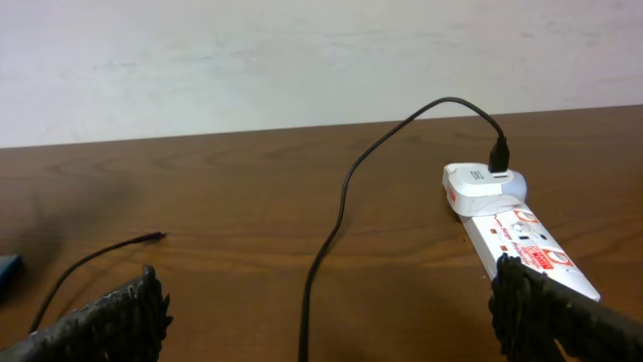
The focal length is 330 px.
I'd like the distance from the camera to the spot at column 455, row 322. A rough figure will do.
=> 262 mm
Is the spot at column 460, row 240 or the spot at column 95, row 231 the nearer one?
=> the spot at column 460, row 240
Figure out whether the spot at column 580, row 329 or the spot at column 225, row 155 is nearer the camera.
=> the spot at column 580, row 329
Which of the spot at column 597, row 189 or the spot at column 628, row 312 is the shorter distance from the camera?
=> the spot at column 628, row 312
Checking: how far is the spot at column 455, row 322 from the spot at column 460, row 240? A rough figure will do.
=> 98 mm
